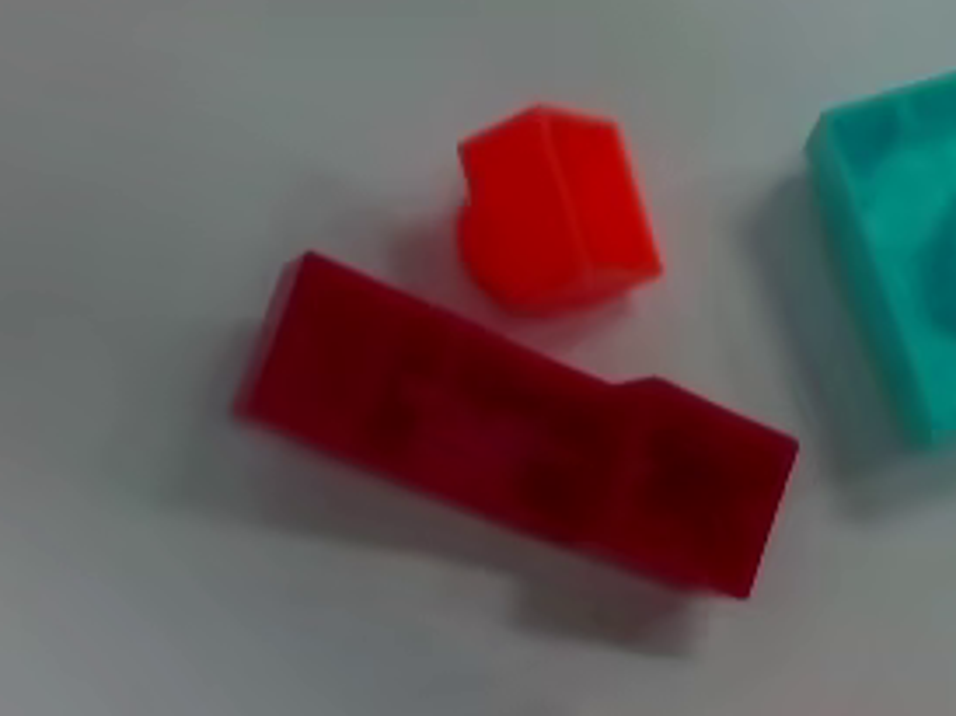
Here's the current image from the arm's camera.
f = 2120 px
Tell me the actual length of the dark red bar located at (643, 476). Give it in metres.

0.05 m.

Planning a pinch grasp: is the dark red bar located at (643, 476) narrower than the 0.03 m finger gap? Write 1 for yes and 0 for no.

1

